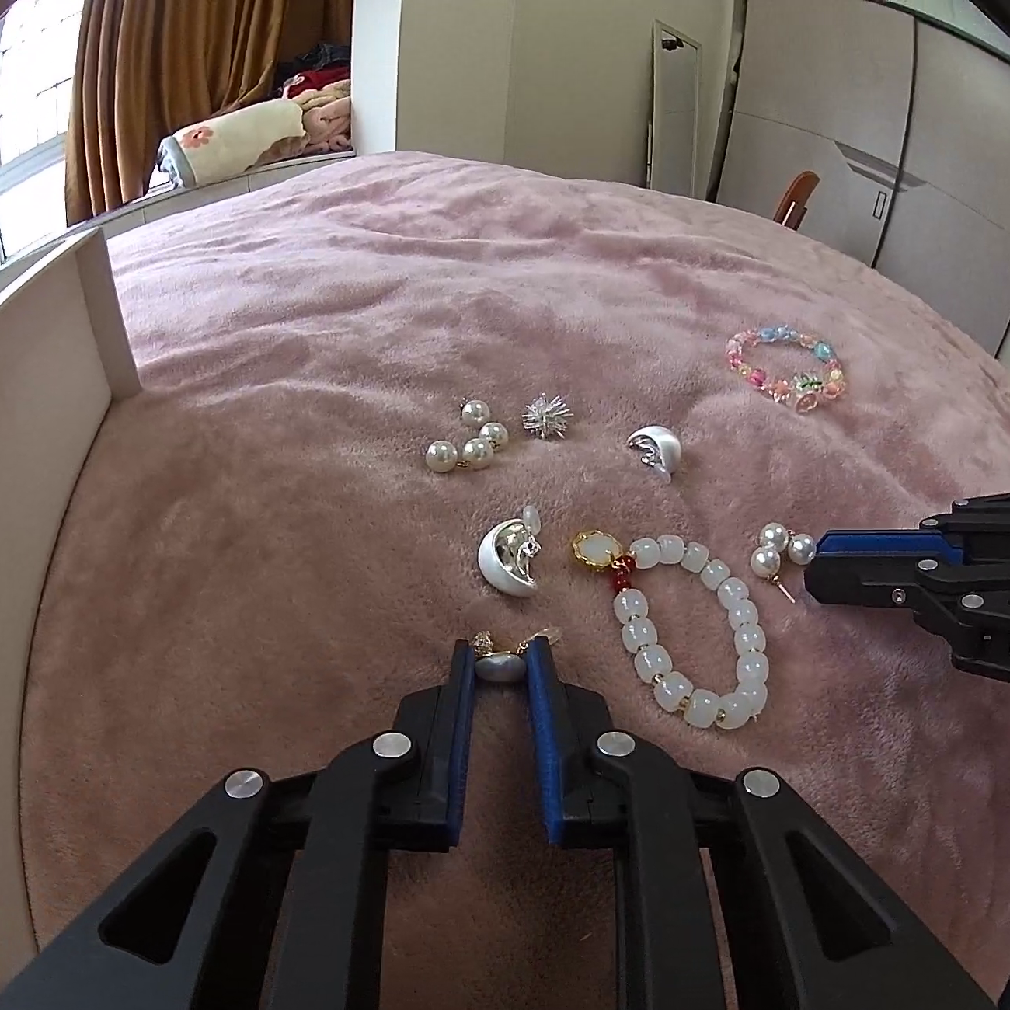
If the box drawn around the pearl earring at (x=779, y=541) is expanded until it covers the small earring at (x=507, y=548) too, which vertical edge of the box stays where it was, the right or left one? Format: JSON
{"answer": "right"}
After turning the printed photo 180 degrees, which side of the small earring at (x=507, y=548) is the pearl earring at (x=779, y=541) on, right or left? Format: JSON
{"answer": "left"}
